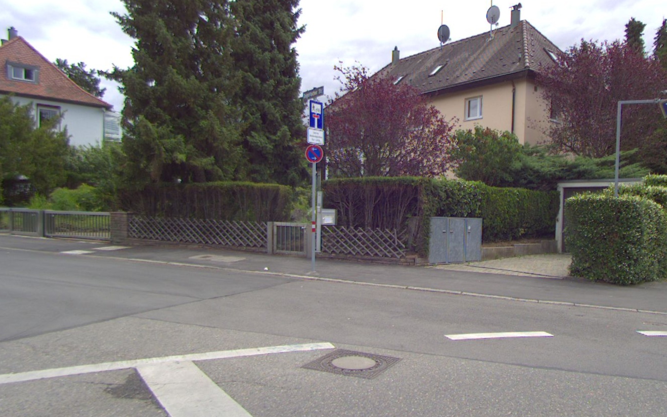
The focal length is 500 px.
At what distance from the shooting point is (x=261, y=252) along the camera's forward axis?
48.3 ft

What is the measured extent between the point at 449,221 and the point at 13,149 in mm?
21255

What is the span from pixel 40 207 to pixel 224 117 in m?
10.8

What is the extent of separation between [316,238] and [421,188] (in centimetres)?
333

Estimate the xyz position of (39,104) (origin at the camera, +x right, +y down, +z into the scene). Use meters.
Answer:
(-18.52, -6.32, 34.32)

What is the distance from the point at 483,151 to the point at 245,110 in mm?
8202

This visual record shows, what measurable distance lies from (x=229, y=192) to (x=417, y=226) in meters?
6.38

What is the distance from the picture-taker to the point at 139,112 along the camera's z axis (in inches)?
629

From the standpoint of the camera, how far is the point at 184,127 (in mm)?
16919

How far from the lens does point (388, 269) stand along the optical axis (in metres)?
12.0

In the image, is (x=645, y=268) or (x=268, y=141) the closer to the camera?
(x=645, y=268)

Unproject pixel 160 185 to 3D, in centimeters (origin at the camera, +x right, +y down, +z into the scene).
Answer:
(-570, -72, 1741)

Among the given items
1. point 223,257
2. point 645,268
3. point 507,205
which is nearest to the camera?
point 645,268

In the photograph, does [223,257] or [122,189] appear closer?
[223,257]

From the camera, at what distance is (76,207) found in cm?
2374

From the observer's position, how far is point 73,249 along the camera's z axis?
618 inches

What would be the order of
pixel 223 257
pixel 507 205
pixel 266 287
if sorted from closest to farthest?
pixel 266 287 < pixel 223 257 < pixel 507 205

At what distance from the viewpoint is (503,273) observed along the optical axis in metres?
11.5

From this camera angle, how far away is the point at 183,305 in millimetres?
7929

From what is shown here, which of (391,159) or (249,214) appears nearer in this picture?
(249,214)

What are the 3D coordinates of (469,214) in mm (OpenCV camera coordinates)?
(4016, 177, 14395)

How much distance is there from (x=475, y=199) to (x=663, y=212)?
4.92 m

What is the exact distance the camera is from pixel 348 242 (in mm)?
13729
